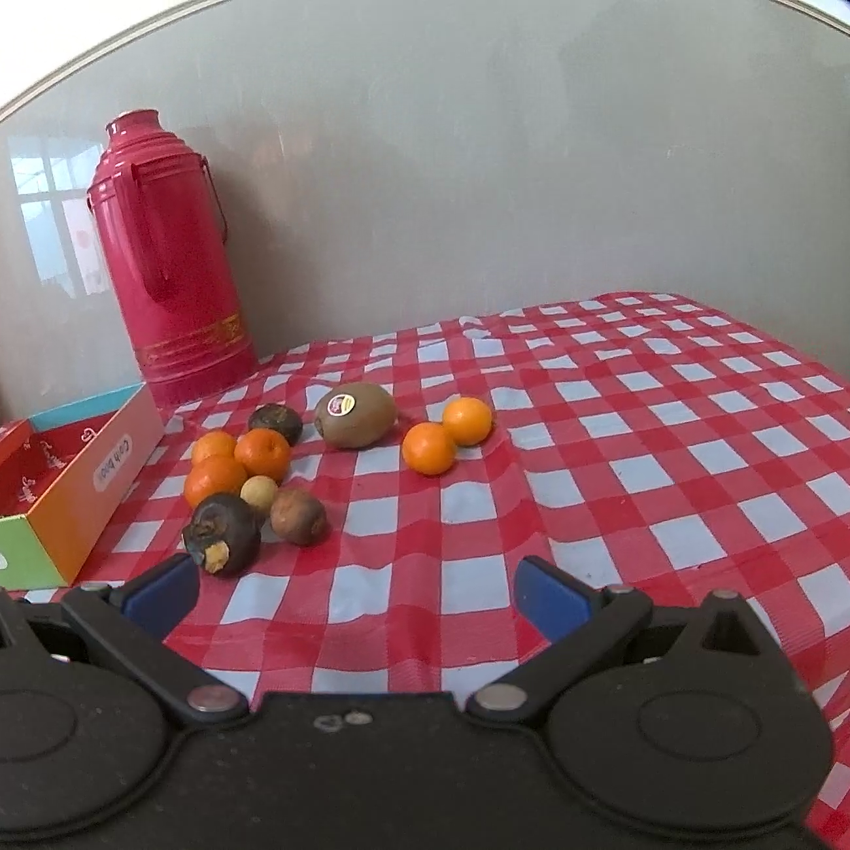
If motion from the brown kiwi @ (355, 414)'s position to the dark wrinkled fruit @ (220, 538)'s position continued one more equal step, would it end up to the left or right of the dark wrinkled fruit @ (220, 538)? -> left
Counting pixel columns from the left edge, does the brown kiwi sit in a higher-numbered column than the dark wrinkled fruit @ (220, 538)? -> yes
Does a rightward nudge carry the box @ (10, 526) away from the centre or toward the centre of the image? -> toward the centre
